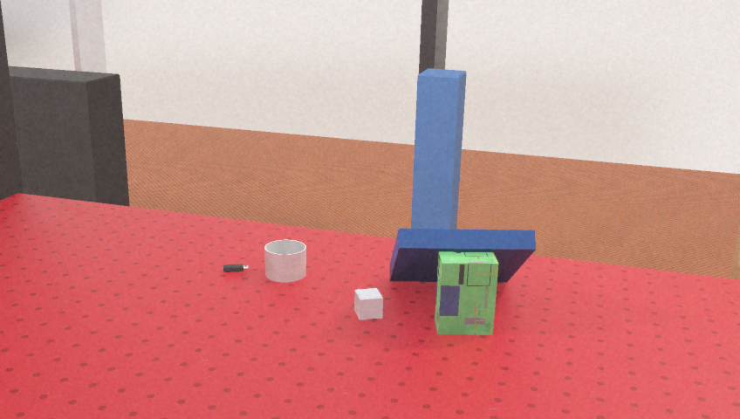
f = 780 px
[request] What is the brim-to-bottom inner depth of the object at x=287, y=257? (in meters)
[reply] 0.03
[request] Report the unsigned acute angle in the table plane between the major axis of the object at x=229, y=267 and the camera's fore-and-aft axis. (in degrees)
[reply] 78
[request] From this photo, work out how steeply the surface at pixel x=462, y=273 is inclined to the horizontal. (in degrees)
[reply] 90
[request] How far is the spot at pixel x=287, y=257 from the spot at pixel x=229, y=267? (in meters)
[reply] 0.09
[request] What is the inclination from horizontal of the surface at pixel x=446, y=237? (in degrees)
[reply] 53
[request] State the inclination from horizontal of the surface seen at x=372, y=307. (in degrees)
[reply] 90
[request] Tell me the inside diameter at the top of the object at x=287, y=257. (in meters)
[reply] 0.05
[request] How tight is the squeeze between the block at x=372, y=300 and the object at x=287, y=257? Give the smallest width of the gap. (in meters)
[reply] 0.11
